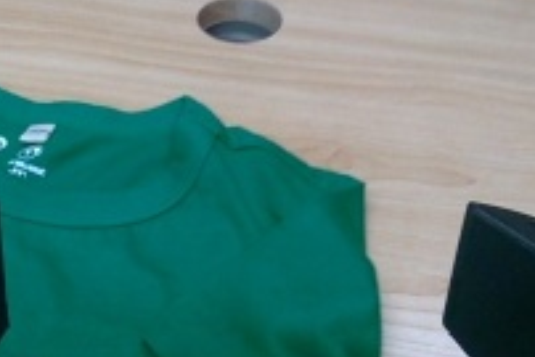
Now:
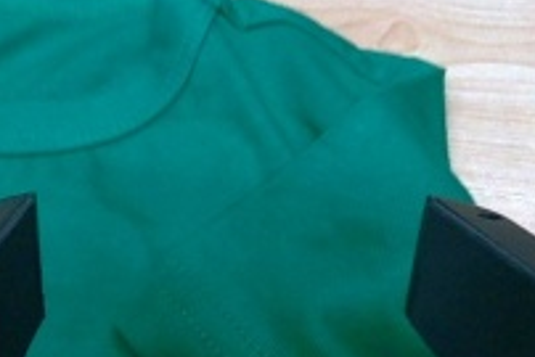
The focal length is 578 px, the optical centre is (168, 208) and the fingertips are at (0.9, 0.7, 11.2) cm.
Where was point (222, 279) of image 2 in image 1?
[213, 312]
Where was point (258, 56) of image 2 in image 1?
[242, 169]
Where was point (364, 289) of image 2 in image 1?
[302, 320]
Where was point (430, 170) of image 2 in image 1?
[350, 249]
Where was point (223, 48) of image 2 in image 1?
[219, 163]
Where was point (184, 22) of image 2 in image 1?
[193, 144]
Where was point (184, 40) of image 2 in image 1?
[193, 156]
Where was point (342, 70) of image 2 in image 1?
[297, 180]
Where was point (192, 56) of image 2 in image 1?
[198, 167]
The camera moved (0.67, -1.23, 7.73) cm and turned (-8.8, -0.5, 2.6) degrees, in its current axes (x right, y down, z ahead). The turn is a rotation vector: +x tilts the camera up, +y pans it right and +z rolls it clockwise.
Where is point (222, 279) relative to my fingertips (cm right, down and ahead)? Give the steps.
Match in image 1: (213, 312)
Lens distortion: small
Without the rotation = (213, 312) rotated by (8.8, 0.5, -2.6) degrees = (220, 220)
Parallax in y = 220 - 279 = -59 px
Pixels from centre = 220 - 208 = 12 px
Depth = (focal length * move down - pixels from centre * move ahead) / parallax = (578 * (-1.23) - 12 * 7.73) / (-59) = (-710.94 - 92.76) / (-59) = -803.7 / (-59) = 13.6 cm
Right of the camera = (x - centre x) * depth / focal length = (222 - 168) * 13.6 / 578 = 1.3 cm
Down from the camera = (y - centre y) * depth / focal length = (279 - 208) * 13.6 / 578 = 1.7 cm
Offset = (right, down, depth) - fingertips = (1.3, 1.7, 13.6) - (0.9, 0.7, 11.2) = (0.4, 1.0, 2.4) cm
Is that point where the fingertips would close? no
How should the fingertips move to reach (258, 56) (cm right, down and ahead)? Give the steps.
Match in image 1: (242, 169)
Lens distortion: small
Without the rotation = (242, 169) rotated by (8.8, 0.5, -2.6) degrees = (245, 75)
Parallax in y = 75 - 56 = 19 px
Pixels from centre = 75 - 208 = -133 px
Depth = (focal length * move down - pixels from centre * move ahead) / parallax = (578 * (-1.23) - (-133) * 7.73) / 19 = (-710.94 - (-1028.09)) / 19 = 317.15 / 19 = 16.7 cm
Right of the camera = (x - centre x) * depth / focal length = (258 - 168) * 16.7 / 578 = 2.6 cm
Down from the camera = (y - centre y) * depth / focal length = (56 - 208) * 16.7 / 578 = -4.4 cm
Offset = (right, down, depth) - fingertips = (2.6, -4.4, 16.7) - (0.9, 0.7, 11.2) = (1.7, -5.1, 5.5) cm
Is that point where the fingertips would close? no
